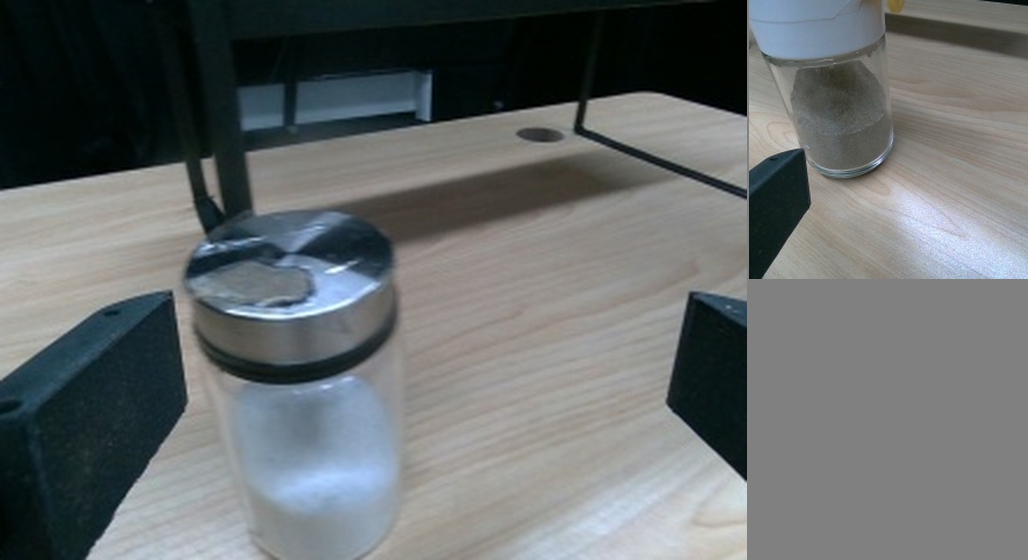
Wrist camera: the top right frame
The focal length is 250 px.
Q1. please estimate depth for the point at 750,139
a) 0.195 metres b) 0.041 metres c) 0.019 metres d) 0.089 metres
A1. a

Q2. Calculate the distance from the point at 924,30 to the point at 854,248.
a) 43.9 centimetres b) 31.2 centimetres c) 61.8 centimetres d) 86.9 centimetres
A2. b

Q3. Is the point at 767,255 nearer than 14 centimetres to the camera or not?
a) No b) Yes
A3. b

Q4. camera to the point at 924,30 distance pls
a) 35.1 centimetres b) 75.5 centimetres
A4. a

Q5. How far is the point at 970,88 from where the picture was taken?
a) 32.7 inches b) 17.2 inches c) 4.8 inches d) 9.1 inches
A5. d

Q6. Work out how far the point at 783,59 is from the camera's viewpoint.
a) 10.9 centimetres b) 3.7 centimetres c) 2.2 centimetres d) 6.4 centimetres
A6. a

